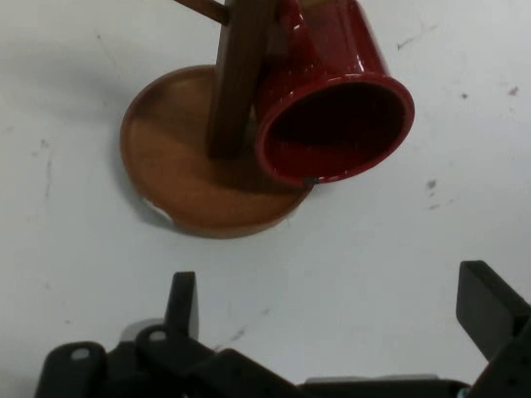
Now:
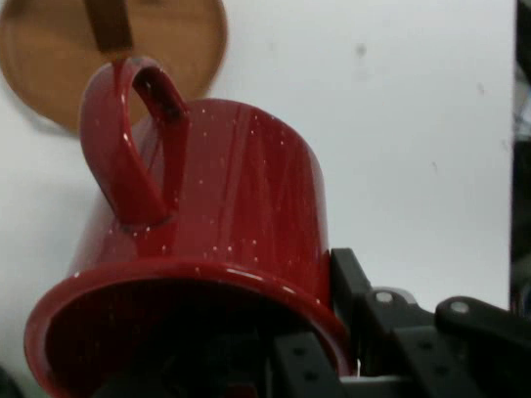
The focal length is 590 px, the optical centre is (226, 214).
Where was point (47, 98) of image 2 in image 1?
[160, 192]
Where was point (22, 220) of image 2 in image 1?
[122, 301]
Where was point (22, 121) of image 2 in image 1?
[131, 210]
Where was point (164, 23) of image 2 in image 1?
hidden
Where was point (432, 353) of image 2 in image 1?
on the gripper
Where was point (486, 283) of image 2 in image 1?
out of view
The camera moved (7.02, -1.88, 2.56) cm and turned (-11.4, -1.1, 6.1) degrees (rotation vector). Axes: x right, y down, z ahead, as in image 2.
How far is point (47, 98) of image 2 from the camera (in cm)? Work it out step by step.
Match in image 1: (160, 192)
Lens distortion: small
With the camera's turn undone = (160, 192) rotated by (11.4, 1.1, -6.1) degrees = (161, 79)
Shift in x = 161 − 47 = 114 px
Pixels from centre = 161 − 226 = -65 px
Depth = (focal length × move right − pixels from centre × move ahead) ÷ shift = (590 × 7.02 − (-65) × 2.56) ÷ 114 = (4141.8 − (-166.4)) ÷ 114 = 4308.2 ÷ 114 = 37.8 cm
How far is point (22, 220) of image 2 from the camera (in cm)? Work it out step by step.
Match in image 1: (122, 301)
Lens distortion: small
With the camera's turn undone = (122, 301) rotated by (11.4, 1.1, -6.1) degrees = (138, 193)
Shift in x = 138 − 22 = 116 px
Pixels from centre = 138 − 226 = -88 px
Depth = (focal length × move right − pixels from centre × move ahead) ÷ shift = (590 × 7.02 − (-88) × 2.56) ÷ 116 = (4141.8 − (-225.28)) ÷ 116 = 4367.08 ÷ 116 = 37.6 cm
